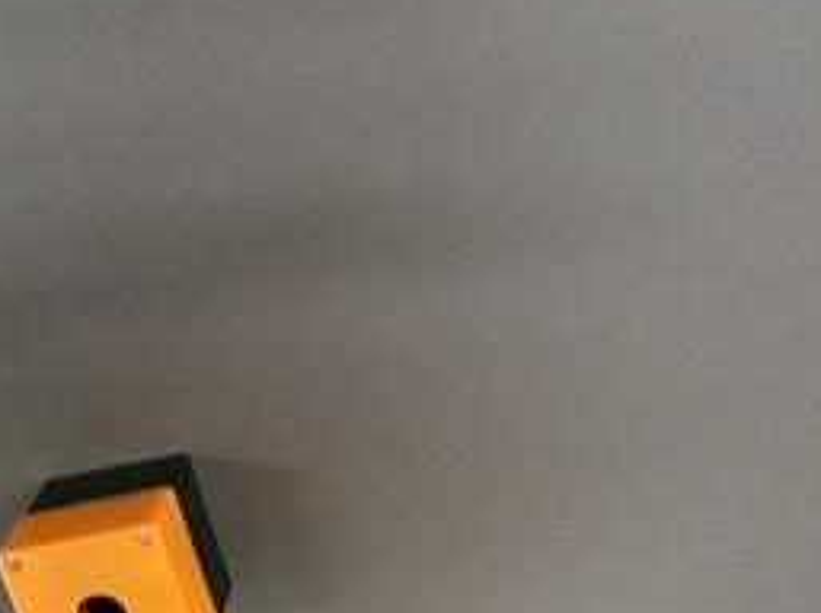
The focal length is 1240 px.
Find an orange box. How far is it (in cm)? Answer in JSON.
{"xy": [110, 566], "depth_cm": 52.1}
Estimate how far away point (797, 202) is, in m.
0.54
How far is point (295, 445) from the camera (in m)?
0.57
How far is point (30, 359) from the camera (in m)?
0.56
